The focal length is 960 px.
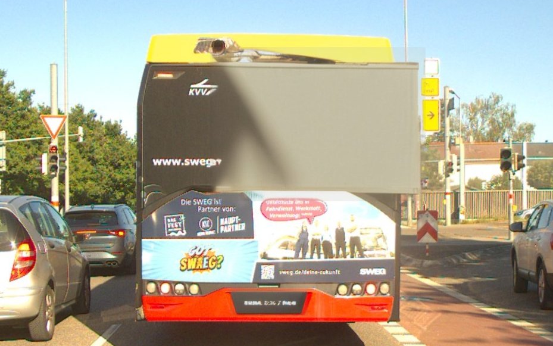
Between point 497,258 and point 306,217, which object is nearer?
point 306,217

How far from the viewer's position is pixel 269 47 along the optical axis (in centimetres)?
911

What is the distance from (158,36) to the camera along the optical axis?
9.24 metres

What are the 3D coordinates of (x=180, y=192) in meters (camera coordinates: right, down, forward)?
(-0.91, 0.18, 9.07)

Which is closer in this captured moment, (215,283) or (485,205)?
(215,283)

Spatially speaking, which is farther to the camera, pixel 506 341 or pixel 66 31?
pixel 66 31

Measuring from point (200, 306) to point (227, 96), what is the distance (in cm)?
191

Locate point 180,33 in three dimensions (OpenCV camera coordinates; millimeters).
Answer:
(-913, -1263, 9173)

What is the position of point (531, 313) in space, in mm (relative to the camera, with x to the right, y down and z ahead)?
(3549, 1864, 13340)

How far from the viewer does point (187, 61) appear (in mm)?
9085

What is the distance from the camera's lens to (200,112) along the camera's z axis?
908cm

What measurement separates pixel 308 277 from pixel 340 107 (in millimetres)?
1554

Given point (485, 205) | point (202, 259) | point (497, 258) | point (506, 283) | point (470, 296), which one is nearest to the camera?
point (202, 259)

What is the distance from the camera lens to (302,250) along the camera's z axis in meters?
9.04

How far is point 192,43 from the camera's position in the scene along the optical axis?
9147mm

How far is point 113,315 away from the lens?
12.9 m

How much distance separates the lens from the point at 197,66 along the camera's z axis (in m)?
9.00

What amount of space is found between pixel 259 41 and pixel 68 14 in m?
25.2

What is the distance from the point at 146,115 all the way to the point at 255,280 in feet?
5.89

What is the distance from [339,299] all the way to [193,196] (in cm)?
167

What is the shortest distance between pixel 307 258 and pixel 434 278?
10.7 meters

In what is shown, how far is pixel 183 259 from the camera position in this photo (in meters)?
9.02

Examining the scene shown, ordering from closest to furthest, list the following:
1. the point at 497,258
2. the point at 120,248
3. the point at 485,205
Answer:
the point at 120,248, the point at 497,258, the point at 485,205
